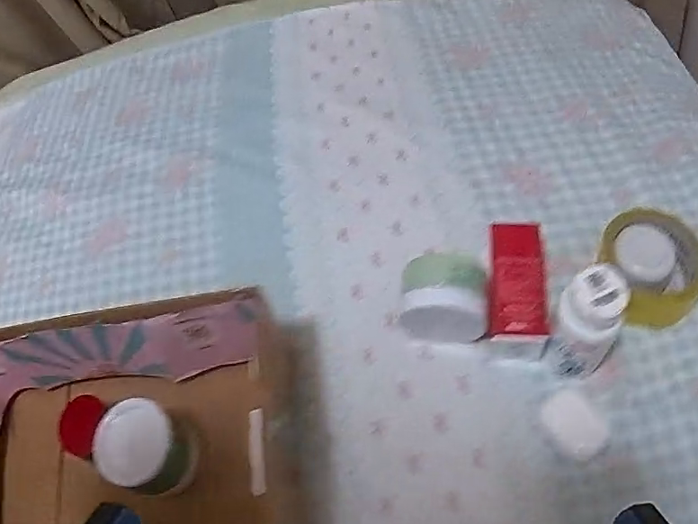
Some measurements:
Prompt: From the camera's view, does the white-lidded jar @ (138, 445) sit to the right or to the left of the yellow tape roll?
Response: left

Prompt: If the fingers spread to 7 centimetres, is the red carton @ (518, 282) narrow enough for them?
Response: Yes.

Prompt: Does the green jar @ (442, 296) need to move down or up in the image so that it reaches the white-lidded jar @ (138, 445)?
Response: down

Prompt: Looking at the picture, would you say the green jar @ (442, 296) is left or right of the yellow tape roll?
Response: left

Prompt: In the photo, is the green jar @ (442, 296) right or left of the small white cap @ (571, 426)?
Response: left

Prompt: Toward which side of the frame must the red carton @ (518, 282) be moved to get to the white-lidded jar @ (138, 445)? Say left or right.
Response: left

